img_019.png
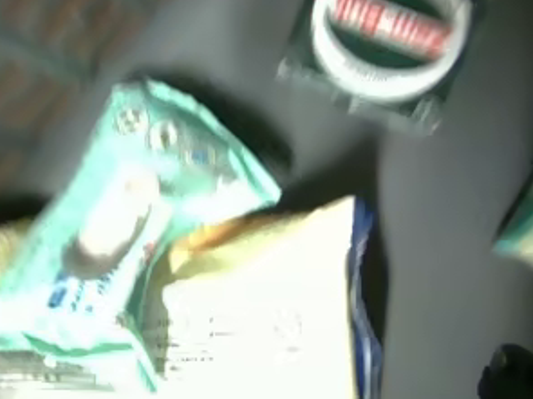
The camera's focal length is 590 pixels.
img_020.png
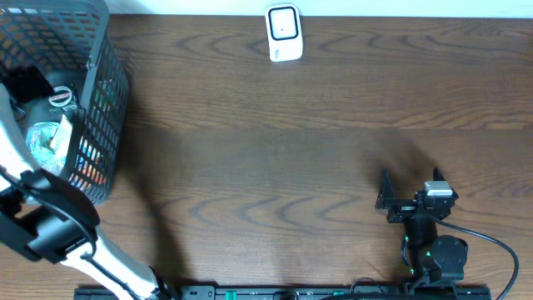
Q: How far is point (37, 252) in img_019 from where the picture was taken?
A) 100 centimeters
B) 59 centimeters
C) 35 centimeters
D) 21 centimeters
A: D) 21 centimeters
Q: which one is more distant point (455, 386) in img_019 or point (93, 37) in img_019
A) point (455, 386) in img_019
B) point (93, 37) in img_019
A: A) point (455, 386) in img_019
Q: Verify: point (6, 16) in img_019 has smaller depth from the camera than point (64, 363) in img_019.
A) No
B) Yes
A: B) Yes
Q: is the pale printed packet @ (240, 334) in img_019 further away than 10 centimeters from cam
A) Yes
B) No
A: A) Yes
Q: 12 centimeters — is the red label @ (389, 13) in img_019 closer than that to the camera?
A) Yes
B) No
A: B) No
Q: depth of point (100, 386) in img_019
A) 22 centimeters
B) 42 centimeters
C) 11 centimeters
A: A) 22 centimeters
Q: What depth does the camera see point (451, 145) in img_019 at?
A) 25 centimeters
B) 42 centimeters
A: A) 25 centimeters
